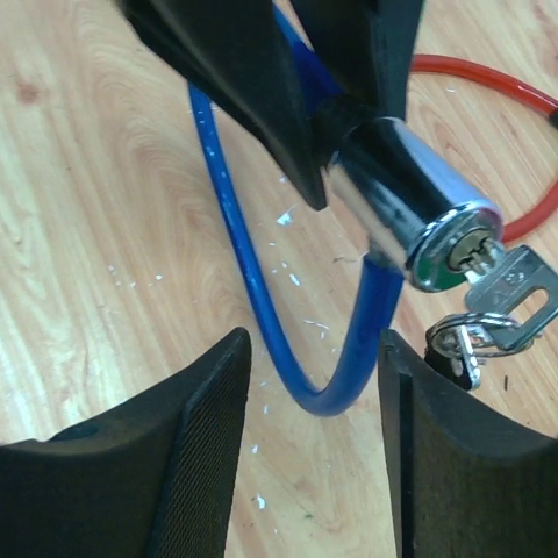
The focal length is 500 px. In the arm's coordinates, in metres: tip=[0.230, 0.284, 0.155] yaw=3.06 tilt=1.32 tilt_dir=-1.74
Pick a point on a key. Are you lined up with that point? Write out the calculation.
Key: at (516, 291)
Spot straight below the gripper: (316, 341)
Offset right in the picture ≈ 0.025 m
Offset up in the picture ≈ -0.006 m (measured parallel to the ground, though from here the point appears above the landing spot)
Picture right, in the arm's axes = (cos(yaw), sin(yaw)) = (cos(3.06), sin(3.06)) = (-0.997, 0.082)
Picture up, in the arm's axes = (-sin(yaw), cos(yaw)) = (-0.082, -0.997)
Move = offset right * picture right + offset up * picture up = 0.025 * (-0.997, 0.082) + (-0.006) * (-0.082, -0.997) = (-0.024, 0.008) m
New position = tip + move = (0.230, 0.284) + (-0.024, 0.008) = (0.206, 0.292) m
Length of the move = sqrt((-0.024)^2 + 0.008^2) = 0.025 m
Lined up (within 0.02 m)? 0.025 >= 0.02, so no
